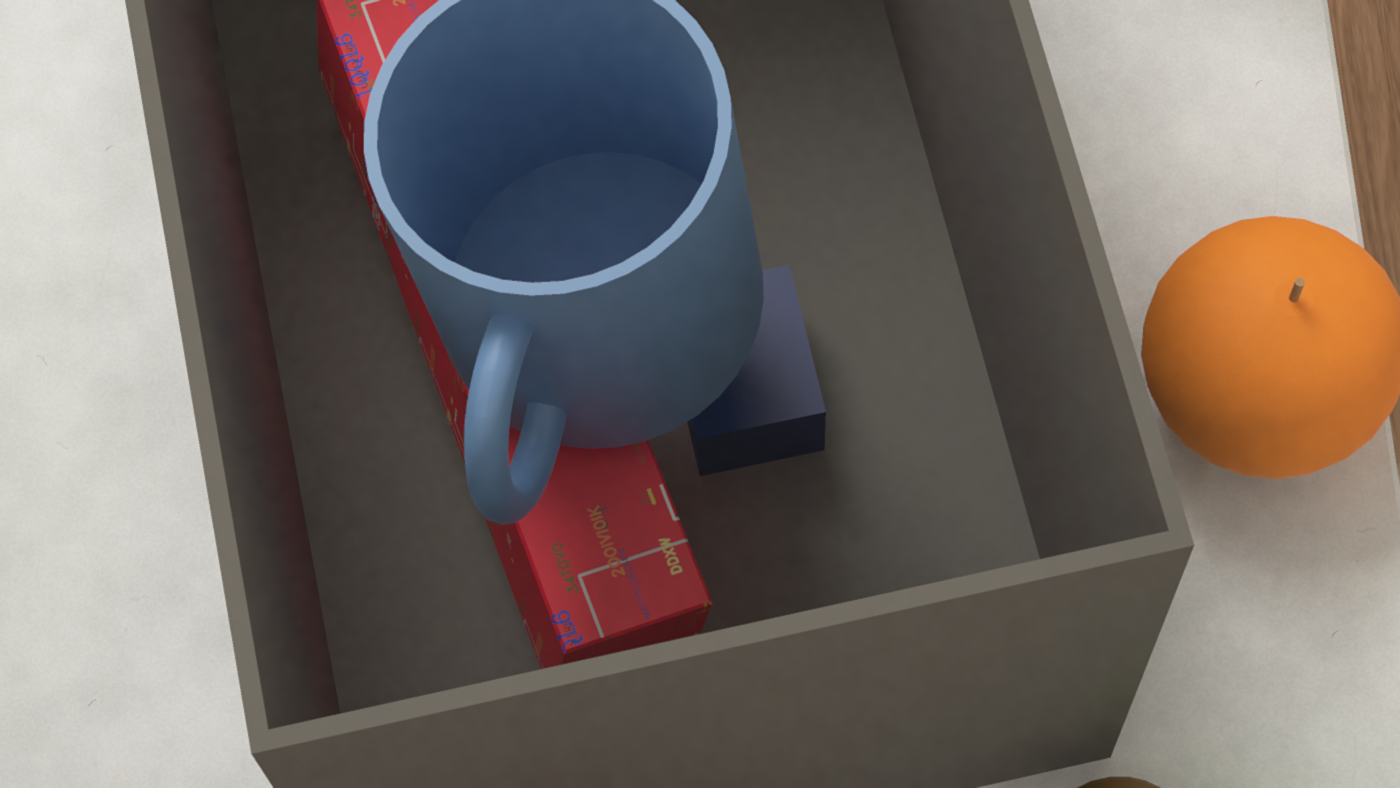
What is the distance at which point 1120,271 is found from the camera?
81.8 cm

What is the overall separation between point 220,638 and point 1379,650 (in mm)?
310

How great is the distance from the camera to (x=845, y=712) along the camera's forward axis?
2.189 ft

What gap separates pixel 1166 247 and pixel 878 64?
99mm

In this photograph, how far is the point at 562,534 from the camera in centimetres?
72.5

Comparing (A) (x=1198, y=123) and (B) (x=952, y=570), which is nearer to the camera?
(B) (x=952, y=570)

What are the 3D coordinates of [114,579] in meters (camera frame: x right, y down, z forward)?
(-0.159, 0.050, 0.791)

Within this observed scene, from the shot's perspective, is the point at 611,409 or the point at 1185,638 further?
the point at 1185,638

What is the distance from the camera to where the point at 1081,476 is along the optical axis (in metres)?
0.696

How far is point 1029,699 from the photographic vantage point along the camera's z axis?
0.693 meters

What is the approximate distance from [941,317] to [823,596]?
88mm

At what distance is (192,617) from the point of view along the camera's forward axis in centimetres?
78.7

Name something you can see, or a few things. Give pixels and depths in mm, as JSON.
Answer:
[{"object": "mug", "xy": [562, 195], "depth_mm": 746}]

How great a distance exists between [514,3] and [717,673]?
16.6 centimetres

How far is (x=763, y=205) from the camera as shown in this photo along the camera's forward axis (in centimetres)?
82.5

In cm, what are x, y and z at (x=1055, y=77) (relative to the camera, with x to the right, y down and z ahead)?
(10.3, -9.1, 84.1)

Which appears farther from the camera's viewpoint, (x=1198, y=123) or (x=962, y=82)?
(x=1198, y=123)

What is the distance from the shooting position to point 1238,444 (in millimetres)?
754
